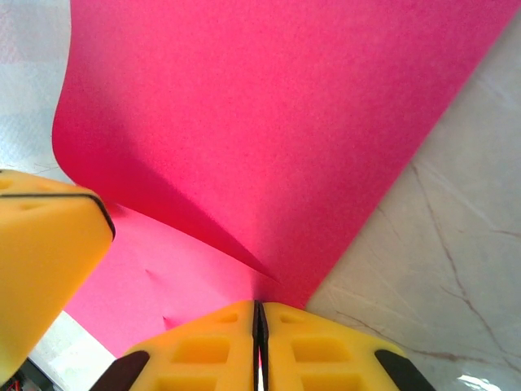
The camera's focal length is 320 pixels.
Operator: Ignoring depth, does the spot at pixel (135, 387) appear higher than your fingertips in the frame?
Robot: No.
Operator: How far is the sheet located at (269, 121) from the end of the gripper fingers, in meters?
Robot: 0.057 meters.
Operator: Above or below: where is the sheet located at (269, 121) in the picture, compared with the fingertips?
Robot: Above.
